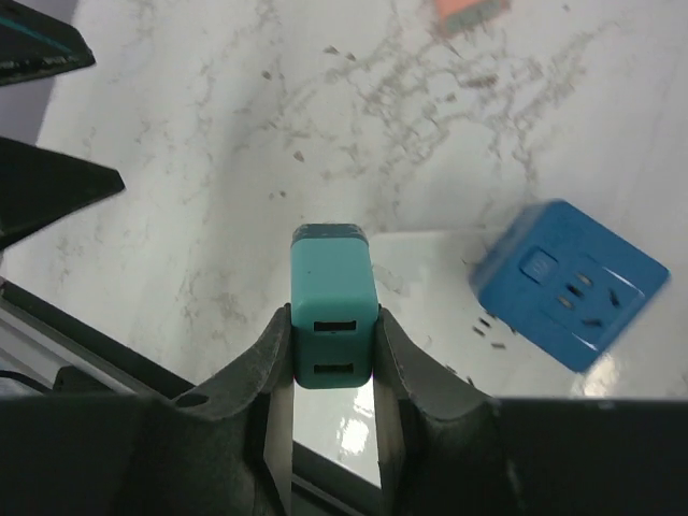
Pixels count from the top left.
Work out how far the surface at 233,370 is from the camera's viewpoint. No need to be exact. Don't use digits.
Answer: nine centimetres
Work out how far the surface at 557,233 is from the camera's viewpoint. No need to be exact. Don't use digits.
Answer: nineteen centimetres
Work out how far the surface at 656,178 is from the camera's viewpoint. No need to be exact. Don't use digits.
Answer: twenty-five centimetres
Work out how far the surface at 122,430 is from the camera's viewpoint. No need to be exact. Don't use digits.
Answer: three centimetres
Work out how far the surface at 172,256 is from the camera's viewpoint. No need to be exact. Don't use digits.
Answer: thirty-nine centimetres
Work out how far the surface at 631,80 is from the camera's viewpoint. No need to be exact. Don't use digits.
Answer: twenty-six centimetres
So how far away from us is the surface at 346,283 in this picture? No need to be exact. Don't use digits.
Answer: thirteen centimetres
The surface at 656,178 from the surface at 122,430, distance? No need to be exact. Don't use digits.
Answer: thirty-one centimetres
